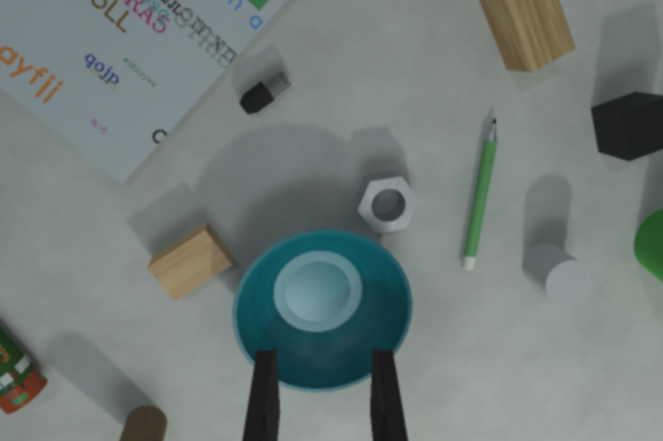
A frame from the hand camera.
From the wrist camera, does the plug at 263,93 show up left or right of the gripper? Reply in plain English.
Pretty sure it's left.
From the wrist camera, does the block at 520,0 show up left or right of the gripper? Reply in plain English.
Pretty sure it's right.
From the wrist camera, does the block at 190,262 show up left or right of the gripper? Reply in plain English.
Pretty sure it's left.
